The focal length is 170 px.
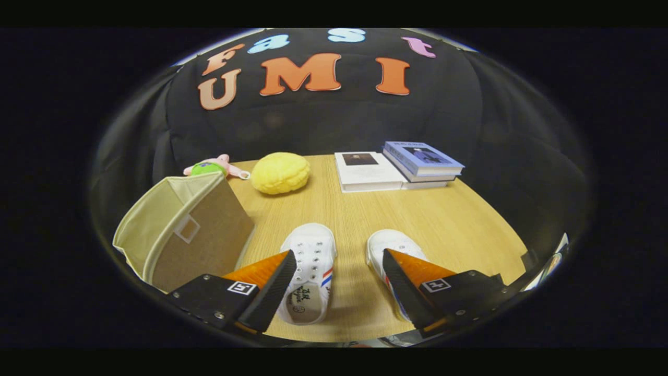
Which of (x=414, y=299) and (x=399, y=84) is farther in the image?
(x=399, y=84)

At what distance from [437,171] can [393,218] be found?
211mm

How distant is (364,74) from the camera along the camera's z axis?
1.869 ft

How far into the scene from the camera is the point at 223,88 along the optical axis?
519 mm

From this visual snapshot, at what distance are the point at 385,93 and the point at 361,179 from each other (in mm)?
549

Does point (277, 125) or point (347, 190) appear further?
point (277, 125)

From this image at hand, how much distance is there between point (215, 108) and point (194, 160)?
408 millimetres

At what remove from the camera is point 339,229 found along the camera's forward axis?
32.8 cm

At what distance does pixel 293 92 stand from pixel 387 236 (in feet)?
2.457

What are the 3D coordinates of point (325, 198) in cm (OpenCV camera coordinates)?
(-3.3, 0.9, 42.2)

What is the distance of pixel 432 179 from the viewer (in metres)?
0.429

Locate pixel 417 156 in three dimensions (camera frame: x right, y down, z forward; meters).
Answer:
(0.235, -0.130, 0.460)

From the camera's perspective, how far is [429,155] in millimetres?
475

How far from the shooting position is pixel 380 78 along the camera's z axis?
581 mm

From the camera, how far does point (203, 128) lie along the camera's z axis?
640mm

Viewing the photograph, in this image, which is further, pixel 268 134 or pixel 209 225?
pixel 268 134

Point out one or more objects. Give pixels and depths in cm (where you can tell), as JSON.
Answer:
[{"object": "beige fabric storage box", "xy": [183, 235]}, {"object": "yellow bun-shaped sponge", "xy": [280, 173], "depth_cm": 38.1}, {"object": "pale wooden counter", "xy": [459, 219], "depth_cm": 33.9}]

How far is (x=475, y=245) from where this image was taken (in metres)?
0.259
